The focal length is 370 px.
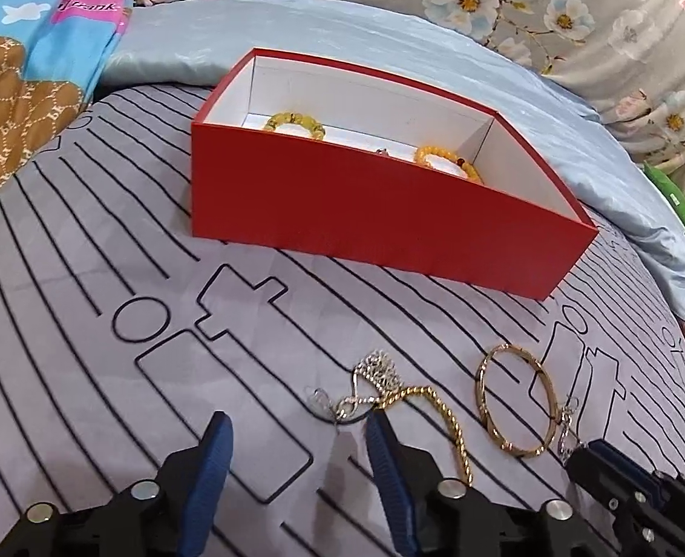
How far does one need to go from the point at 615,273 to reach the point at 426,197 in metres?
0.277

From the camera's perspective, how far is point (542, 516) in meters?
0.062

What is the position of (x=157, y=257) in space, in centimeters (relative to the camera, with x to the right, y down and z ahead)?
(-9.0, -1.2, 16.8)

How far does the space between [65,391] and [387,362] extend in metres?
0.138

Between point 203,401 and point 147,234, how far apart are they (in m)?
0.099

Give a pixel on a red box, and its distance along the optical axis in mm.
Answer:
[358,225], 184 mm

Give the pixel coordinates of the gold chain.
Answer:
(443, 419)

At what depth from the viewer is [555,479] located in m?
0.144

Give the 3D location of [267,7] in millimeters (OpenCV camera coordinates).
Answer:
(-138, -599, 646)

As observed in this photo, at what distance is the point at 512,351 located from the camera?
19.0 cm

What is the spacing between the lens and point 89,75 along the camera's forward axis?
0.271 m

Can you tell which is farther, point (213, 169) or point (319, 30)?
point (319, 30)

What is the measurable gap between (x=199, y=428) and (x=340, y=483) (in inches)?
2.21

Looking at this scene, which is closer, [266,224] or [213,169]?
[213,169]

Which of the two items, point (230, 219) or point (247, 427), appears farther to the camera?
point (230, 219)

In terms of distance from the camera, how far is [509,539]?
6.0 cm

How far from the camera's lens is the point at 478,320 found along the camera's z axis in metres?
0.197

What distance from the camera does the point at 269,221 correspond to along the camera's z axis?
18.1 centimetres

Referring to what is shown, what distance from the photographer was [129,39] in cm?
33.6
